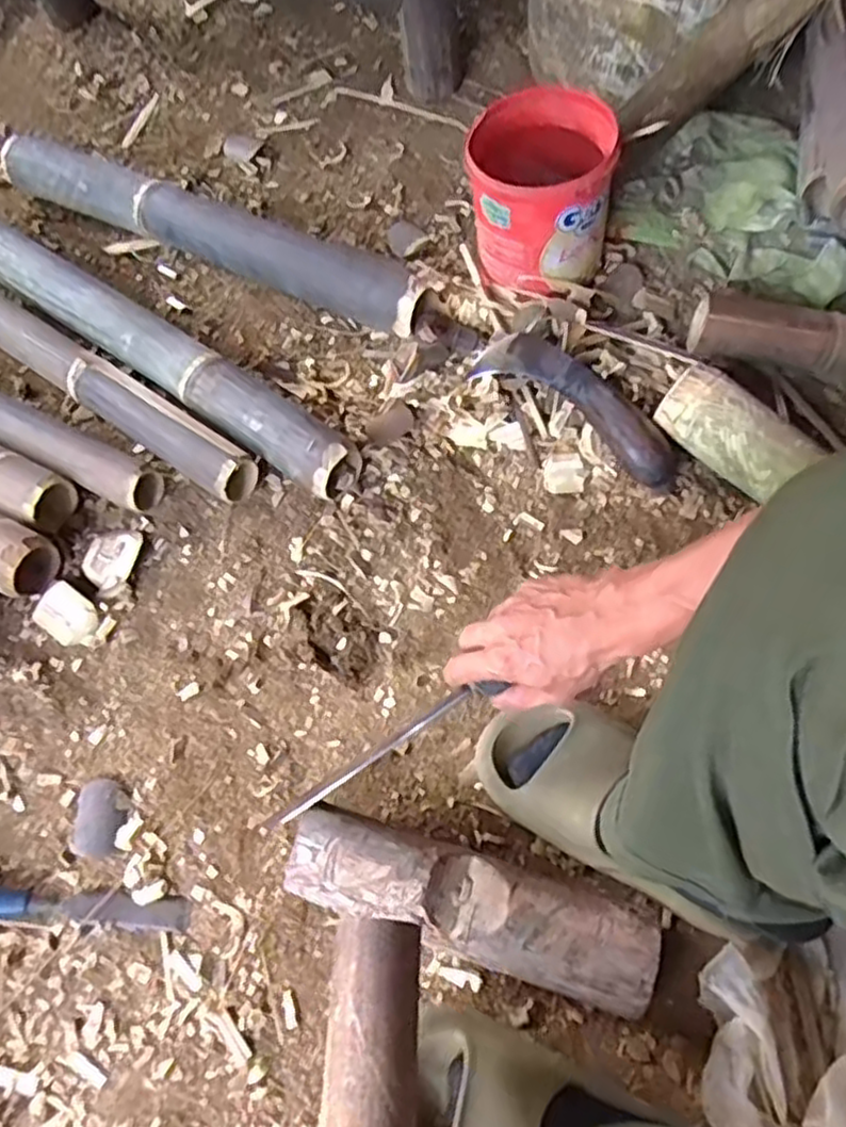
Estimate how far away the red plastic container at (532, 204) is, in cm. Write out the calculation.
Edge pixels: (541, 85), (541, 296)
Real size ~ 21.4 cm
Size in the image = 296 - 85 = 211 px
Focal length ~ 760 px
Depth = focal length * real size / size in the image = 760 * 21.4 / 211 = 77.1 cm
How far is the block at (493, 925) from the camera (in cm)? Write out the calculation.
Edge pixels: (293, 841), (658, 971)
Real size ~ 29.3 cm
Size in the image = sqrt((658 - 293)**2 + (971 - 841)**2) = 387 px
Depth = focal length * real size / size in the image = 760 * 29.3 / 387 = 57.5 cm
